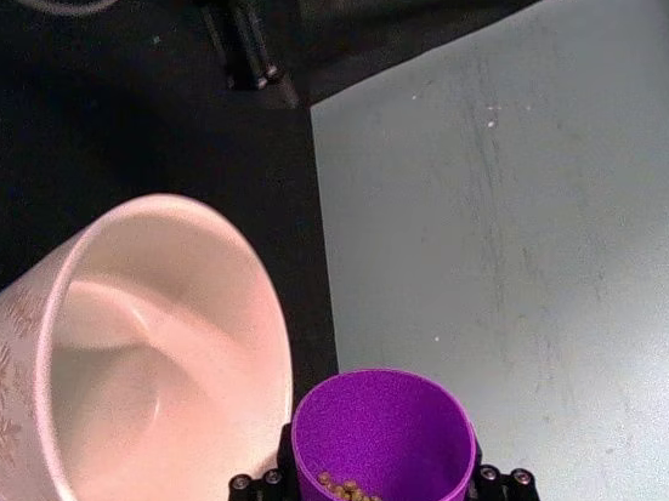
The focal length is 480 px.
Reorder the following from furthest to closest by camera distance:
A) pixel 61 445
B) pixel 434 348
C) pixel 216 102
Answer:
pixel 434 348, pixel 216 102, pixel 61 445

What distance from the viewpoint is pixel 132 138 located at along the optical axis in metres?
0.29

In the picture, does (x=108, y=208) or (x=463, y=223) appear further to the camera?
(x=463, y=223)

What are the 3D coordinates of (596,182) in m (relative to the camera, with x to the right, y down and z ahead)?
(0.383, -0.099, 0.690)

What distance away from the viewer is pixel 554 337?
0.67m

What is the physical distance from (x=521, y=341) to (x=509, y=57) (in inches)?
17.94

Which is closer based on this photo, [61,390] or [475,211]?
[61,390]

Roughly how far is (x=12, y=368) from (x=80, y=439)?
0.296 ft

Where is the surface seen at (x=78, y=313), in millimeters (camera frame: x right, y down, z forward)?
(-113, 28, 211)

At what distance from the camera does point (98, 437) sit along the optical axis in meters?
0.21

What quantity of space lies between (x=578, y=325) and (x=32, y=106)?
2.222ft

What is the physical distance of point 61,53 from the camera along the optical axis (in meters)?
0.25

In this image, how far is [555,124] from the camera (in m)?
0.73

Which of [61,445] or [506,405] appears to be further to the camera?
[506,405]

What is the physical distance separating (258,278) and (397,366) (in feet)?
1.87

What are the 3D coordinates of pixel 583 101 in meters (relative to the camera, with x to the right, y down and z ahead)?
(0.377, -0.226, 0.719)

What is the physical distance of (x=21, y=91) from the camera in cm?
22.7

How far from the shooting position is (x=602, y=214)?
679 mm

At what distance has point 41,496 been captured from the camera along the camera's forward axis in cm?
13.1

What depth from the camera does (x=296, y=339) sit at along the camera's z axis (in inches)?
16.27

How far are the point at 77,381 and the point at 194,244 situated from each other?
7.9cm

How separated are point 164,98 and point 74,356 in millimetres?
187

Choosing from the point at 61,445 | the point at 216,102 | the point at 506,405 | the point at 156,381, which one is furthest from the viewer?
the point at 506,405
